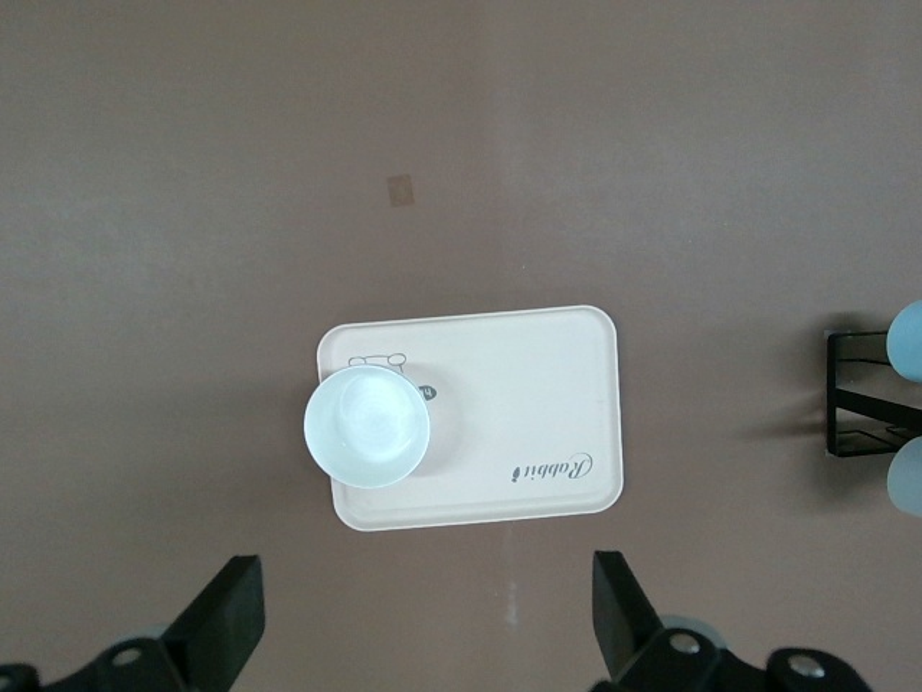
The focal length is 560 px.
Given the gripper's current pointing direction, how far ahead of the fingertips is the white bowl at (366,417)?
40.1 cm.
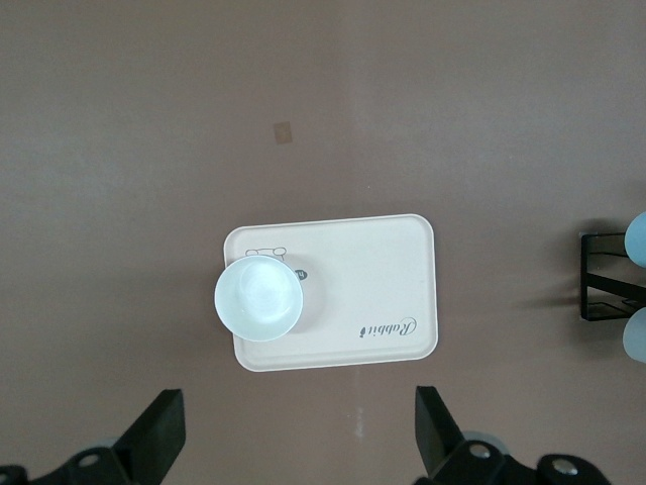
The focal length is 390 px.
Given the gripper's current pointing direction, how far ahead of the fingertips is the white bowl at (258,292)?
40.1 cm.
